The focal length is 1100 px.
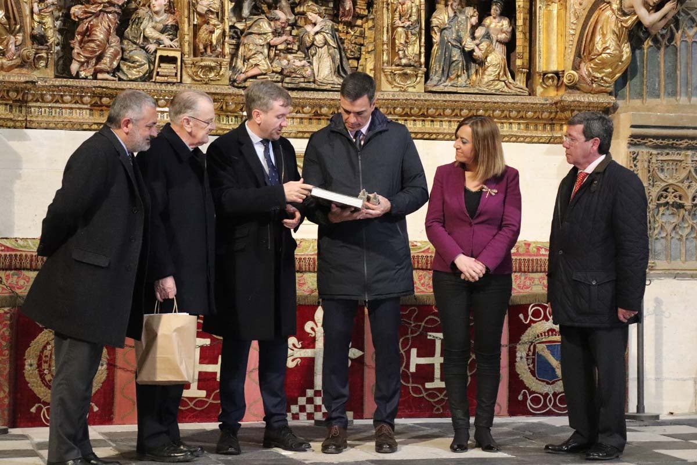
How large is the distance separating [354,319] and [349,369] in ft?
2.95

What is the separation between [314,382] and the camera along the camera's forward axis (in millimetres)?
6594

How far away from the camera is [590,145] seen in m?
5.50

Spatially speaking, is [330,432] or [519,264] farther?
[519,264]

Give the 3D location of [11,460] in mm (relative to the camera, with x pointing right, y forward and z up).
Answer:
(-1539, 5012, -1041)

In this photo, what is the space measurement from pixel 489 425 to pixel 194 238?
5.74ft

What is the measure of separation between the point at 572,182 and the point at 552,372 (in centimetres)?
171

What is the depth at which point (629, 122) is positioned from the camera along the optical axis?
741 centimetres

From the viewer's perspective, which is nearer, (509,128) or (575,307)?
(575,307)

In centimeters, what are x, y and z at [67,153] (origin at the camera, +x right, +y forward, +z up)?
(-174, 677, 49)

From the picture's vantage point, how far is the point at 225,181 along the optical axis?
5359 millimetres

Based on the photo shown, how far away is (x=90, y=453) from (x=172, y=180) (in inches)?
50.2

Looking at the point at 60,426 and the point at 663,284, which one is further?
the point at 663,284

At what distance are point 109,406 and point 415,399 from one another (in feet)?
6.02

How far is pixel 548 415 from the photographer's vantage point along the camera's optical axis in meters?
6.89

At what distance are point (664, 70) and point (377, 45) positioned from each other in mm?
2017

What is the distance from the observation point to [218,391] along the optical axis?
6.51m

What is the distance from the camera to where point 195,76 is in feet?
22.9

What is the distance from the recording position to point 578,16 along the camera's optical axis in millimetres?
7449

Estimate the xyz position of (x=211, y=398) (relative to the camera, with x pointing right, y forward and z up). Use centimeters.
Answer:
(-81, 645, -97)

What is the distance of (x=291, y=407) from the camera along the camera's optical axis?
6.57 metres
